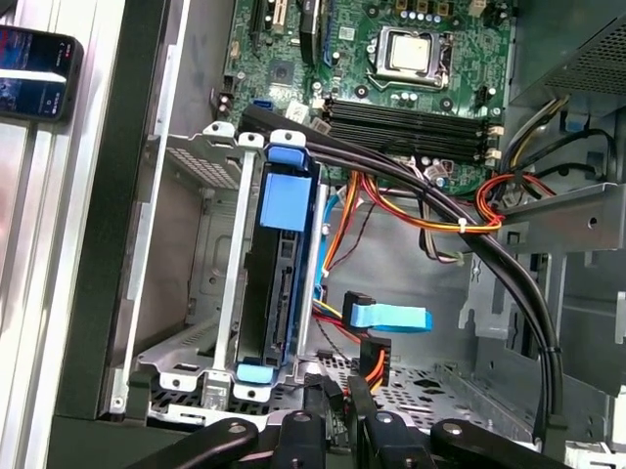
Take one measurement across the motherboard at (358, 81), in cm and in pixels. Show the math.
Actual size ≈ 24.6 cm
Edge pixels: (226, 64), (506, 101)
Size in pixels = √((506 - 226)² + (101 - 64)²) = 282 px
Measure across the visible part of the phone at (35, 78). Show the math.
Actual size ≈ 7.8 cm
Edge pixels: (29, 119), (43, 32)
Size in pixels = √((43 - 29)² + (119 - 32)²) = 88 px
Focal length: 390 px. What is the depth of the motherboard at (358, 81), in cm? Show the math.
Depth = focal length · actual size / size in pixels = 390 · 24.6 / 282 = 34.0 cm
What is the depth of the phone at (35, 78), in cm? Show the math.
Depth = focal length · actual size / size in pixels = 390 · 7.8 / 88 = 34.6 cm
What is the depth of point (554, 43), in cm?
28.4
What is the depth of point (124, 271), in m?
0.171
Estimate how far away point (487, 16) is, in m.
0.340
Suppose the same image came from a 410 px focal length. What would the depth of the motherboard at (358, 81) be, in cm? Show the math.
Depth = focal length · actual size / size in pixels = 410 · 24.6 / 282 = 35.8 cm
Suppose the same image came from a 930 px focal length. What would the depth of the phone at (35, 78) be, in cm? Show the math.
Depth = focal length · actual size / size in pixels = 930 · 7.8 / 88 = 82.4 cm
